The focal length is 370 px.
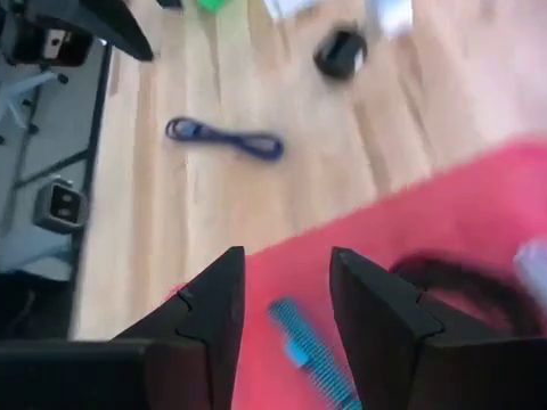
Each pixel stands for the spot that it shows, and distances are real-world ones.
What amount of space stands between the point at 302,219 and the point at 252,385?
132 millimetres

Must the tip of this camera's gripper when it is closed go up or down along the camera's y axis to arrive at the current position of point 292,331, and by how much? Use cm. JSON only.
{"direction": "down", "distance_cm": 7.1}

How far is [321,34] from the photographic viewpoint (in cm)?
38.2

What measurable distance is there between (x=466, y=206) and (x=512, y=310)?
0.243 feet

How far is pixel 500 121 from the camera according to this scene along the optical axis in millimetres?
272

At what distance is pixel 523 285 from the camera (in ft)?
0.728

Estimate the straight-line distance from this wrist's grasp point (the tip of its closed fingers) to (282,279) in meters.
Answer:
0.191

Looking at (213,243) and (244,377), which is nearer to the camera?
(244,377)

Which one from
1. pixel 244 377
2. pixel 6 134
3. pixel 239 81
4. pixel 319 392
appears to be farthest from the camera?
pixel 6 134

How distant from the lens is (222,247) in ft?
1.084

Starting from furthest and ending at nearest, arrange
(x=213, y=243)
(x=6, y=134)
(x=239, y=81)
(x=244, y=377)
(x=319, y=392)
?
(x=6, y=134) → (x=239, y=81) → (x=213, y=243) → (x=244, y=377) → (x=319, y=392)

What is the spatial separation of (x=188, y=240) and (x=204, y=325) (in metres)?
0.295

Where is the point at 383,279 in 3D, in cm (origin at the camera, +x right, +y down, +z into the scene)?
(2.4, 1.7, 8.4)

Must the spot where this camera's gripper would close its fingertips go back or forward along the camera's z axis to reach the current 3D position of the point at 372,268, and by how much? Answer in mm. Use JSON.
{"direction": "back", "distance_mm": 18}

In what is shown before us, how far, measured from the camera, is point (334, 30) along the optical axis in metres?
0.331

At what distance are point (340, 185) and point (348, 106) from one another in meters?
0.077

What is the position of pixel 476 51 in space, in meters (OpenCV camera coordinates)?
(0.163, -0.123, 0.301)

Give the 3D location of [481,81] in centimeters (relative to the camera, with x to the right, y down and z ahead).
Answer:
(16.0, -9.5, 29.0)

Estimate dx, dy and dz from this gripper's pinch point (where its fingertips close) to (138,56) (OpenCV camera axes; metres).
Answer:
(-0.085, -0.104, 0.102)

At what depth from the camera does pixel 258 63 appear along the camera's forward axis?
407 millimetres

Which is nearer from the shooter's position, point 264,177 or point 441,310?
point 441,310

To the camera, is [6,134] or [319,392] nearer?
[319,392]

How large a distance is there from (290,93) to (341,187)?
12.1 cm

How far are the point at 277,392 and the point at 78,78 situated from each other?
2719 millimetres

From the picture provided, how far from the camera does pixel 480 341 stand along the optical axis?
0.195 feet

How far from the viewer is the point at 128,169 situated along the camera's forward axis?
16.95 inches

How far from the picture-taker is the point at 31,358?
33 millimetres
